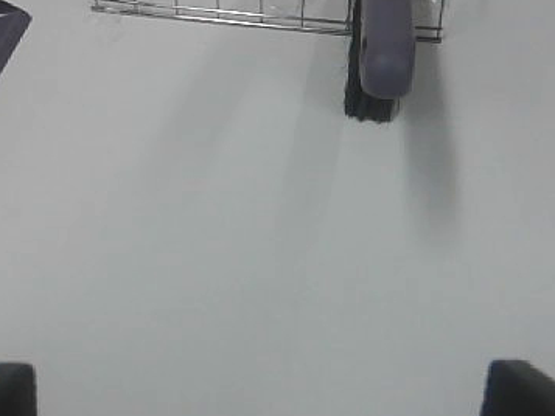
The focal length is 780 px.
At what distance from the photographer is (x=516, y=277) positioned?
0.465 metres

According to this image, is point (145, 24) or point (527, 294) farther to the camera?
point (145, 24)

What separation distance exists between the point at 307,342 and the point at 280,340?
15mm

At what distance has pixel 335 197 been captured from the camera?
511mm

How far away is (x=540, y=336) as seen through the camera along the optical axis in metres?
0.436

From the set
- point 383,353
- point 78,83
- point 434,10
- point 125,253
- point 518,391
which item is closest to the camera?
point 518,391

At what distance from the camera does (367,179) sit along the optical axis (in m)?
0.522

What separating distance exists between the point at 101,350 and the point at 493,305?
22.3cm

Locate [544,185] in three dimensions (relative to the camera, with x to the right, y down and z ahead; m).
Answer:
(0.176, -0.015, 0.519)

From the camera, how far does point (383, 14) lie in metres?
0.418

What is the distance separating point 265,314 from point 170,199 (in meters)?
0.112

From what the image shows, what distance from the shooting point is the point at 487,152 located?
1.773 ft

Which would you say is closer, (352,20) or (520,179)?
(520,179)

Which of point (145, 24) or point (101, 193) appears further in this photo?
point (145, 24)

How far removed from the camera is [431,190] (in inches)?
20.29

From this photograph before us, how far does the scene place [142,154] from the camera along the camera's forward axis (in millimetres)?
539

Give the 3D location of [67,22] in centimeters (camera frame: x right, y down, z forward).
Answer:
(-17.6, -15.6, 65.2)

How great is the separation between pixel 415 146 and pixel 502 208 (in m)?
0.077

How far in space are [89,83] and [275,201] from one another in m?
0.192

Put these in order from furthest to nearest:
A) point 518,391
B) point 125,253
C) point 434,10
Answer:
point 434,10 > point 125,253 > point 518,391

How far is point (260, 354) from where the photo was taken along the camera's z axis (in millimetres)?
426

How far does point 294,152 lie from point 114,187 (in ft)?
0.412

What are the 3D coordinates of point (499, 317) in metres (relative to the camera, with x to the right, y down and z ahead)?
(0.126, 0.062, 0.445)
